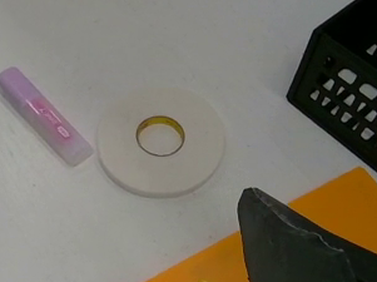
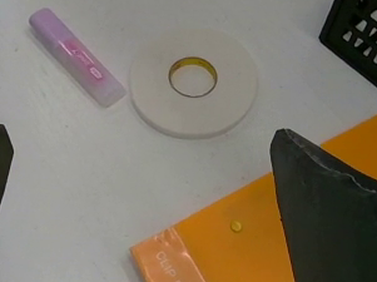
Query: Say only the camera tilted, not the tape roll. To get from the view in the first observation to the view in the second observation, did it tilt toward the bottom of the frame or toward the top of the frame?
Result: toward the bottom of the frame
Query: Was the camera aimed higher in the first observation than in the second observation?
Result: yes
